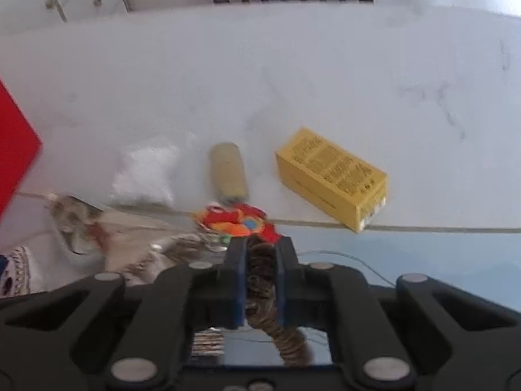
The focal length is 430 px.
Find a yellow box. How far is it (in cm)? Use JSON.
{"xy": [343, 186], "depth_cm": 25.5}
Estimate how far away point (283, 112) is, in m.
0.357
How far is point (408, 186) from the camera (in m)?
0.282
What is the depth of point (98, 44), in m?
0.508
